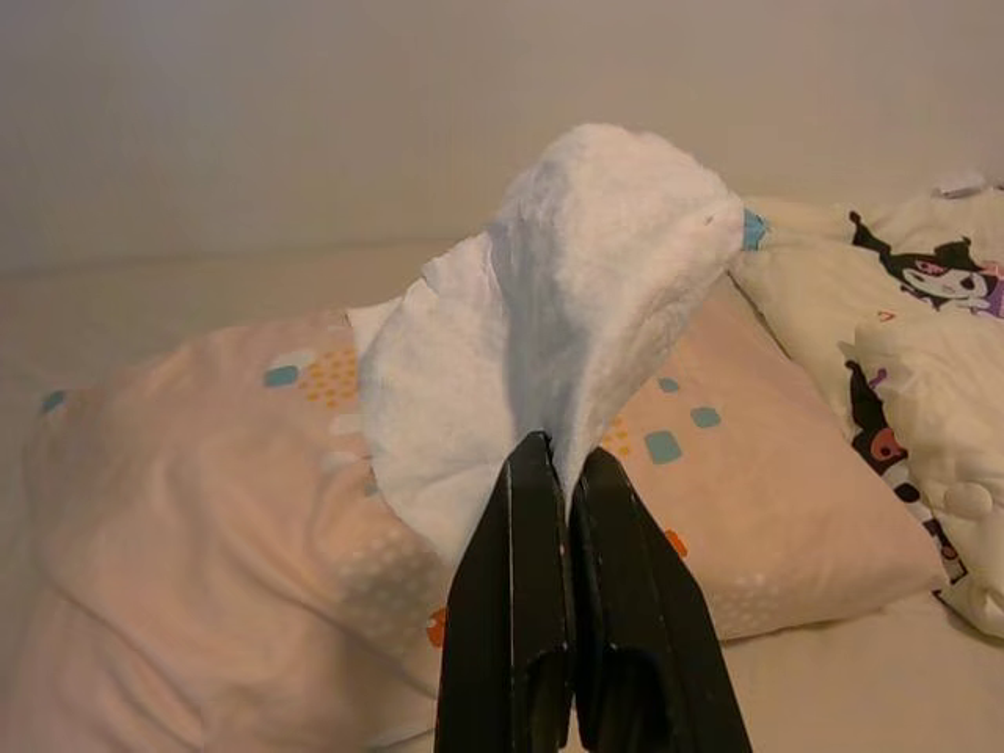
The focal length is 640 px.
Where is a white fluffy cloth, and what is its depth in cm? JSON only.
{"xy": [527, 330], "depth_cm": 12.8}
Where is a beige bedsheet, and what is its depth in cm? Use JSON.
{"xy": [894, 681], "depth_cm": 47.0}
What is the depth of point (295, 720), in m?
0.35
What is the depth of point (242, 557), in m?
0.36
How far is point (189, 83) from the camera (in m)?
0.80
